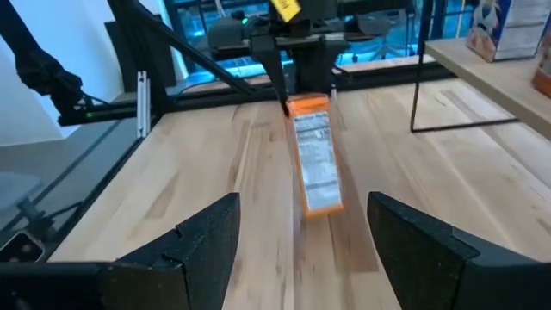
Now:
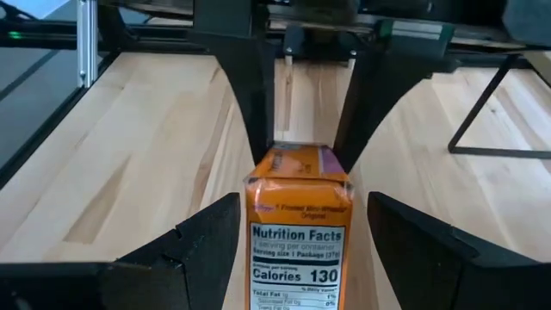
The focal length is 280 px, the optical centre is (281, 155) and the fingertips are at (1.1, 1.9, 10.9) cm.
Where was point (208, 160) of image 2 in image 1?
[236, 163]
